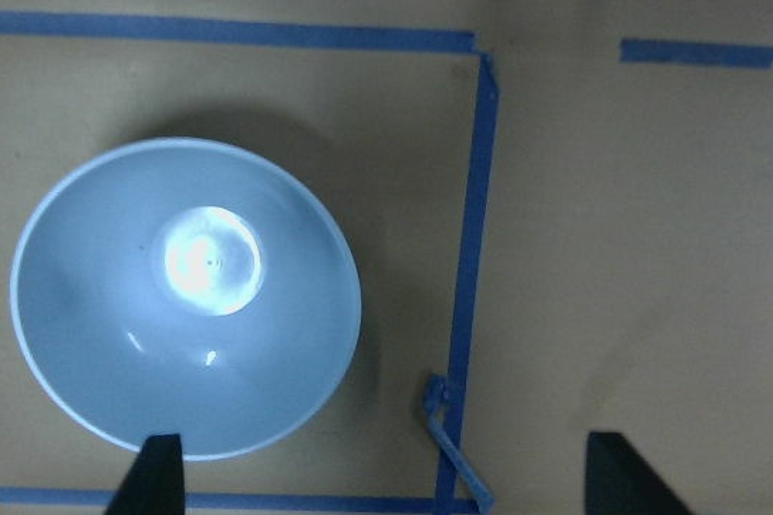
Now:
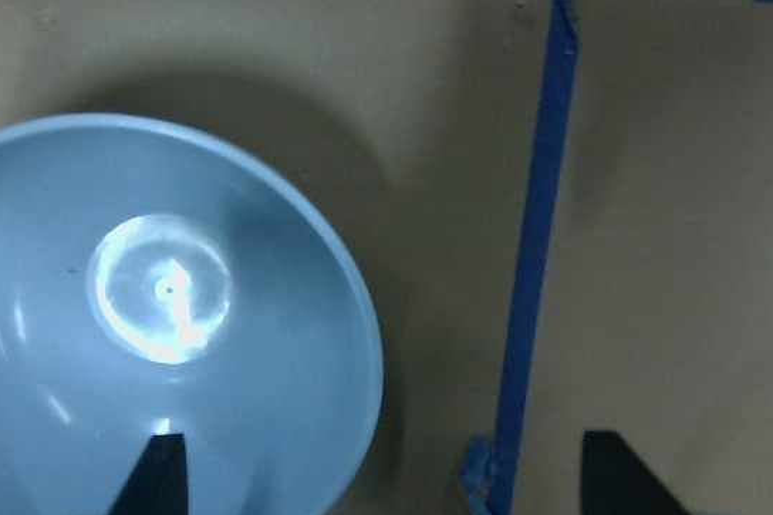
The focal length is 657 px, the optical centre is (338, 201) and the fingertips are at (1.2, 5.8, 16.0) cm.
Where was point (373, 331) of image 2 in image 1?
[356, 292]
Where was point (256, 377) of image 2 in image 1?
[273, 324]
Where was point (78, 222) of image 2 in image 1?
[149, 214]
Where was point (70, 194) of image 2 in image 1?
[147, 193]
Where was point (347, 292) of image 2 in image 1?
[340, 264]
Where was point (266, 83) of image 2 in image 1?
[284, 116]
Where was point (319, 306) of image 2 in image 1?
[319, 274]
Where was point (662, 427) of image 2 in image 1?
[574, 367]
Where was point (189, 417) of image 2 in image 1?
[225, 352]
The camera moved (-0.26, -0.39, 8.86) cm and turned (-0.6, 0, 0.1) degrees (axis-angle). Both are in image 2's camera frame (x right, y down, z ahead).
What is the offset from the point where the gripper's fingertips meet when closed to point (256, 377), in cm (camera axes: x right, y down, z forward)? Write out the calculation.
In image 1: (273, 324)
Lens distortion: small
Corrected for the turn = (273, 324) rotated by (0.6, 0, -0.1) degrees = (273, 317)
Disparity in y = 317 - 377 = -60 px
Pixels from centre = 317 - 201 = 116 px
Depth = (focal length * move down - pixels from centre * move ahead) / disparity = (657 * (-0.39) - 116 * 8.86) / (-60) = (-256.23 - 1027.76) / (-60) = -1283.99 / (-60) = 21.4 cm
Right of the camera = (x - centre x) * depth / focal length = (256 - 338) * 21.4 / 657 = -2.7 cm
Down from the camera = (y - centre y) * depth / focal length = (377 - 201) * 21.4 / 657 = 5.7 cm
From the fingertips = (right, down, depth) - fingertips = (-2.7, 5.7, 21.4) - (1.2, 5.8, 16.0) = (-3.9, -0.1, 5.4) cm
Between the fingers? no
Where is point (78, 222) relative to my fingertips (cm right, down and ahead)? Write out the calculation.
In image 1: (149, 214)
Lens distortion: small
Corrected for the turn = (149, 214) rotated by (0.6, 0, -0.1) degrees = (149, 207)
Disparity in x = 149 - 78 = 71 px
Pixels from centre = 149 - 338 = -189 px
Depth = (focal length * move right - pixels from centre * move ahead) / disparity = (657 * (-0.26) - (-189) * 8.86) / 71 = (-170.82 - (-1674.54)) / 71 = 1503.72 / 71 = 21.2 cm
Right of the camera = (x - centre x) * depth / focal length = (78 - 338) * 21.2 / 657 = -8.4 cm
Down from the camera = (y - centre y) * depth / focal length = (222 - 201) * 21.2 / 657 = 0.7 cm
From the fingertips = (right, down, depth) - fingertips = (-8.4, 0.7, 21.2) - (1.2, 5.8, 16.0) = (-9.6, -5.1, 5.2) cm
Between the fingers? no
